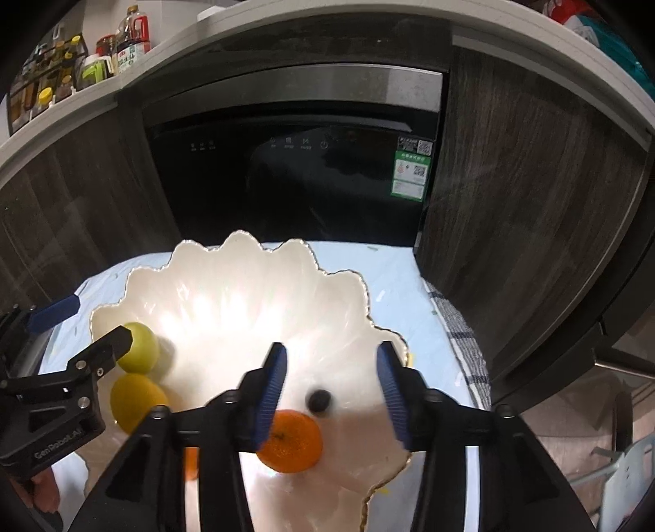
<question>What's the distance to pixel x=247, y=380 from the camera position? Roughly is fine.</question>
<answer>9 centimetres</answer>
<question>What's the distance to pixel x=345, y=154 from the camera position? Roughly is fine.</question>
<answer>31 centimetres</answer>
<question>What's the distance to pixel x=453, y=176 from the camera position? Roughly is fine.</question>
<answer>27 centimetres</answer>
